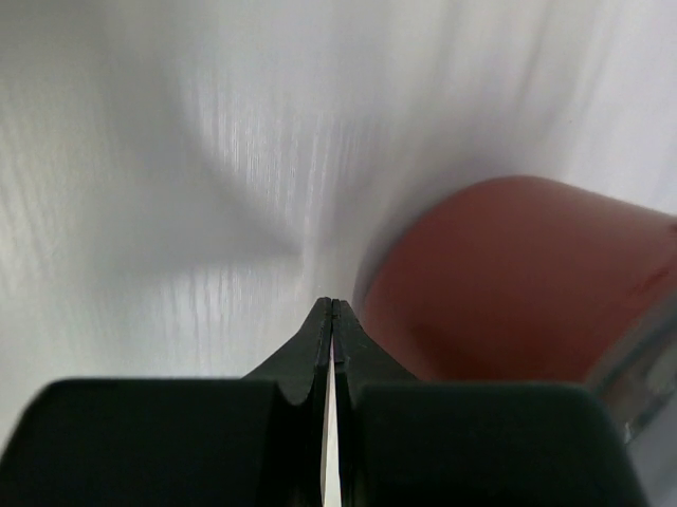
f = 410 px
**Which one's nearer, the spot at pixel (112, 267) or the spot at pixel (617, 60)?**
the spot at pixel (112, 267)

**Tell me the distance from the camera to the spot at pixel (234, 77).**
0.125 metres

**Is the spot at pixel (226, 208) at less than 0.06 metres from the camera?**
no

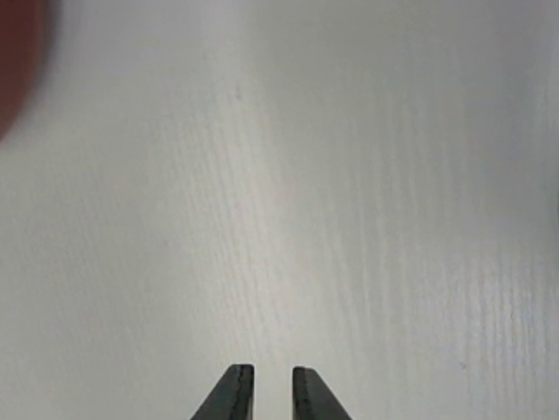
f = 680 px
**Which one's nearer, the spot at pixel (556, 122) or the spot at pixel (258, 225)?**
the spot at pixel (556, 122)

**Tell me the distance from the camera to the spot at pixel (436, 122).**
0.238 metres

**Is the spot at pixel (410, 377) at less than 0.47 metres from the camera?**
yes

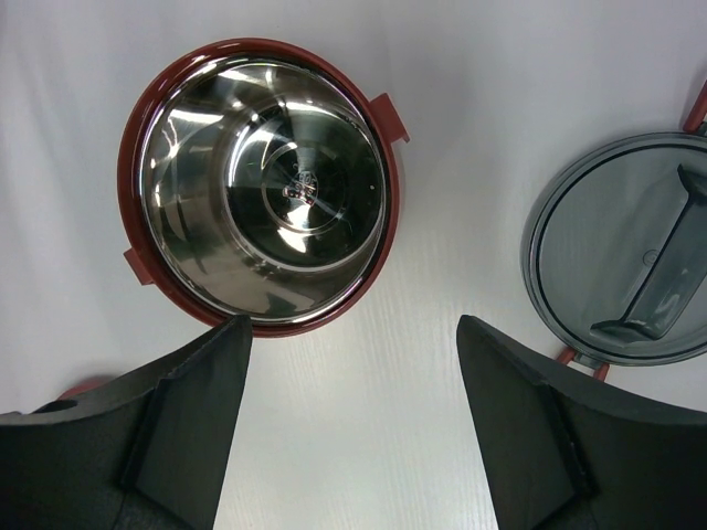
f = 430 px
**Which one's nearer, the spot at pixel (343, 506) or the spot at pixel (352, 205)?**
the spot at pixel (352, 205)

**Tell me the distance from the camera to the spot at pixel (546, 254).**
0.271 metres

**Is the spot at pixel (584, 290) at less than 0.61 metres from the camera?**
yes

